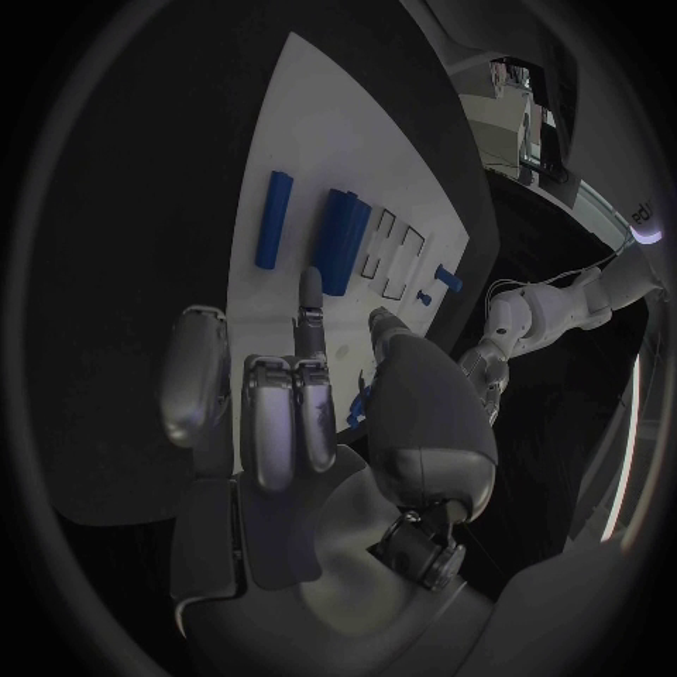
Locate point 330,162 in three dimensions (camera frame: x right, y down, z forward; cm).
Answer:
(-0.1, -10.4, 11.9)

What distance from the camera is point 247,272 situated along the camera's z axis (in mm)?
126

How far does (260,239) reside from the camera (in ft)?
0.367

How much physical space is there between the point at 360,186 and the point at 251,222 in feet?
0.305

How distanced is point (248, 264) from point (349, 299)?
0.107m

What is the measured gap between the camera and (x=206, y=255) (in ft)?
0.346

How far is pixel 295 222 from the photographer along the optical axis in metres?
0.128

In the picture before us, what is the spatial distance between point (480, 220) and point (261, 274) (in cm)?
43.9

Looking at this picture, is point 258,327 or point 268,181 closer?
point 268,181

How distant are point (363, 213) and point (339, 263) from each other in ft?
0.108

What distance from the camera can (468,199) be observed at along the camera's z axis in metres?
0.244

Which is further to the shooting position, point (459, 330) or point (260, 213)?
point (459, 330)

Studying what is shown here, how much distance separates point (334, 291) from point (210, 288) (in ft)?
0.300

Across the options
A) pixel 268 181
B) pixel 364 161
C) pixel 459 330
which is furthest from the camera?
pixel 459 330

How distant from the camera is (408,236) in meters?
0.175

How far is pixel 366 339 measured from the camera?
0.252m

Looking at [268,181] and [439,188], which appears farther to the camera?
[439,188]

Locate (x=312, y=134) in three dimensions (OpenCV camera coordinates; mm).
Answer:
(-14, -112, 101)

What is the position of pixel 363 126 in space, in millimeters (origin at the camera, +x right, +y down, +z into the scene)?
(24, -135, 114)

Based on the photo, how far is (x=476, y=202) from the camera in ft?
0.862

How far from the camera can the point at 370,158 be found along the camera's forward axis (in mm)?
132

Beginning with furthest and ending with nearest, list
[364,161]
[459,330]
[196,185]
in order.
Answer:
[459,330]
[364,161]
[196,185]
